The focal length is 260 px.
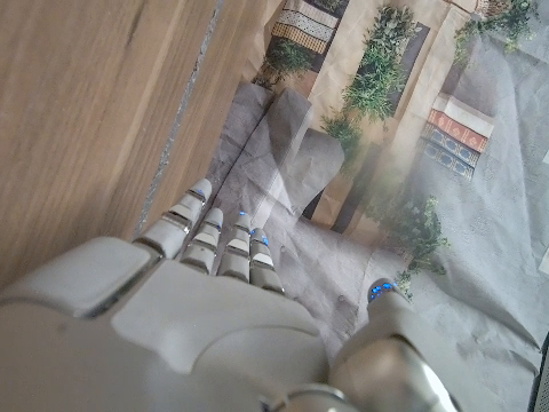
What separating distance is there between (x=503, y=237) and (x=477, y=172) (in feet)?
0.47

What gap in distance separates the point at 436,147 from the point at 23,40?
65.9cm

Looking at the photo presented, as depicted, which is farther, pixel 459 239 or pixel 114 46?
pixel 459 239

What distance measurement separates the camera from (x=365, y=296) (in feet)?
1.82

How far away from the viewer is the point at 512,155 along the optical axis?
60.7 centimetres

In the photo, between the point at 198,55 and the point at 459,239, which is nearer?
the point at 198,55

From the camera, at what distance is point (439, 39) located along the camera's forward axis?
600mm

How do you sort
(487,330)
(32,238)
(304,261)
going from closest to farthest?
(32,238) → (304,261) → (487,330)

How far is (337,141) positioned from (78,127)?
0.48 m

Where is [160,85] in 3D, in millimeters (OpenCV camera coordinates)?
(-93, -90, 203)

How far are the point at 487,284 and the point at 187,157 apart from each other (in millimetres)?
654

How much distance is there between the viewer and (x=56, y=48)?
0.10 m

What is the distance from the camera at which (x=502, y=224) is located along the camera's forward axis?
1.964ft

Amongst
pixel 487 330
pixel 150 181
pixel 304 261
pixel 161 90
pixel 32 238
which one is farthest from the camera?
pixel 487 330

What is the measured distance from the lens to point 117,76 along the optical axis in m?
0.15

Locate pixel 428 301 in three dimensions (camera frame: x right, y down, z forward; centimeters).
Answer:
(33.7, 19.7, 58.9)

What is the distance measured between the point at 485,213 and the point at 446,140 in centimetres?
17.0

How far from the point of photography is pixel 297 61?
550 mm

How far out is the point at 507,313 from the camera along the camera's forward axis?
23.07 inches

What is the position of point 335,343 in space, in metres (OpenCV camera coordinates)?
(0.122, 0.259, 0.522)

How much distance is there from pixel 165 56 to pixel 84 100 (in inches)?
3.55

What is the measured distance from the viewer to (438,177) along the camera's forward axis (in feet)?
1.90

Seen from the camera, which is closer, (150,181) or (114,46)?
(114,46)
